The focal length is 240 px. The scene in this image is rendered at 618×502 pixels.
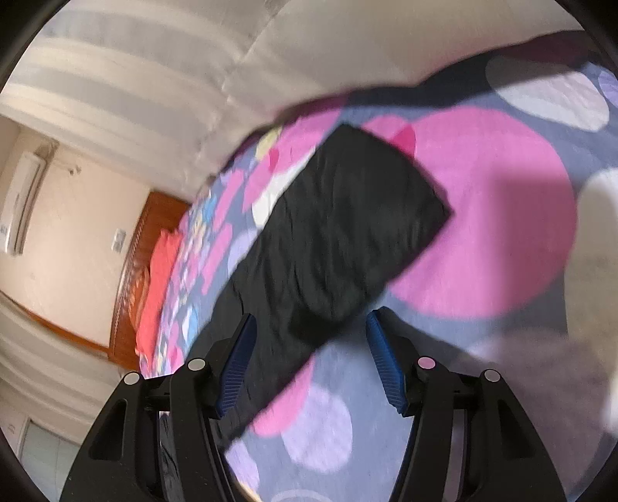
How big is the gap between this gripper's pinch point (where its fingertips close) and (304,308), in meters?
0.01

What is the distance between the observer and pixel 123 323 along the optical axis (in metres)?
1.37

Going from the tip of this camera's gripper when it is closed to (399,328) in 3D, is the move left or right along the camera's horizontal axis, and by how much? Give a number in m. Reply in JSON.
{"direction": "right", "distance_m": 0.038}

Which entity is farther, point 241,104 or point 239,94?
point 241,104

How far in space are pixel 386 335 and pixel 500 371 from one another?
1.95 inches

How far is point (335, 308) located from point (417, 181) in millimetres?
82

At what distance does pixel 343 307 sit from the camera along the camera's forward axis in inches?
4.94

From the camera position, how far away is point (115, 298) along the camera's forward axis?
4.479 feet

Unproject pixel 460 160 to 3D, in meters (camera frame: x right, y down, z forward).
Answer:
(0.076, -0.051, 0.097)

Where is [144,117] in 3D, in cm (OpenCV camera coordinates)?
(-35.7, -30.0, 33.8)

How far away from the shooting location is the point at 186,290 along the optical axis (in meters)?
0.56

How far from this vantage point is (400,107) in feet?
0.46

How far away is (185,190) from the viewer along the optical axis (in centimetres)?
79.2

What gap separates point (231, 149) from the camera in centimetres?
44.3

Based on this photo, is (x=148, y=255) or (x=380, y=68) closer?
(x=380, y=68)

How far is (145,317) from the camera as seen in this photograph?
115.4 centimetres

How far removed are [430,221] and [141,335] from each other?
164.1 centimetres

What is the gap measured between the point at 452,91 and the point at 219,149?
0.47 meters

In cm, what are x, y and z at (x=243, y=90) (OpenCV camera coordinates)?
(-7.2, -17.5, 19.2)

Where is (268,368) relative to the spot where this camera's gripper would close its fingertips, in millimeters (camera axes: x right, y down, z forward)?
(-32, 38, 20)

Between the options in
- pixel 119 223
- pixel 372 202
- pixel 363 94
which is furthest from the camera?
pixel 119 223

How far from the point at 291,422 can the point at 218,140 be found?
0.49 metres

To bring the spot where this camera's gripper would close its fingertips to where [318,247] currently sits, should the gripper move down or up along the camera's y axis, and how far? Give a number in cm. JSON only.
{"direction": "up", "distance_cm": 4.4}

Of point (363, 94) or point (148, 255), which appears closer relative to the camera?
point (363, 94)

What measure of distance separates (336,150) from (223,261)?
9.65 inches

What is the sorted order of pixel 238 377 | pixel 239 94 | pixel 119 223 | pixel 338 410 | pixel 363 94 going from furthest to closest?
1. pixel 119 223
2. pixel 239 94
3. pixel 363 94
4. pixel 338 410
5. pixel 238 377

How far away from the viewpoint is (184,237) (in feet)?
3.79
